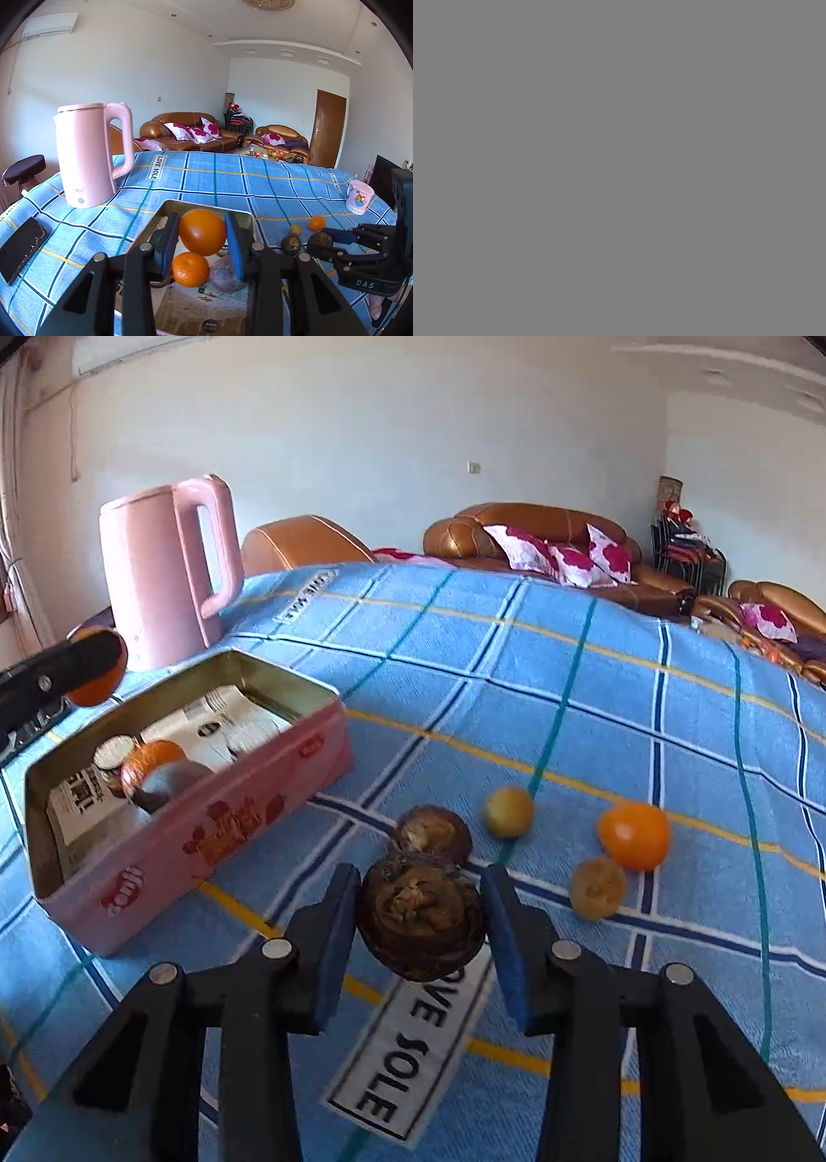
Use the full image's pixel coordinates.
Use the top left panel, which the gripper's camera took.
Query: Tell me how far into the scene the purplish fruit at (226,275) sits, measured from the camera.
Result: The picture puts the purplish fruit at (226,275) at a depth of 14.4 cm.
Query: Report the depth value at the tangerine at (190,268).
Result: From the lens, the tangerine at (190,268) is about 15.6 cm away.
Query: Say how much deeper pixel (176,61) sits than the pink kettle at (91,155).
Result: From the viewpoint, pixel (176,61) is farther than the pink kettle at (91,155) by approximately 218.7 cm.
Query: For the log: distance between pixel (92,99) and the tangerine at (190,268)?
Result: Pixel (92,99) and the tangerine at (190,268) sit about 232.0 cm from each other.
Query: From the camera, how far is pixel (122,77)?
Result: From where the picture was taken, pixel (122,77) is about 178.1 cm away.
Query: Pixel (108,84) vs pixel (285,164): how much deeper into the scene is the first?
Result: From the viewpoint, pixel (108,84) is farther than pixel (285,164) by approximately 118.8 cm.
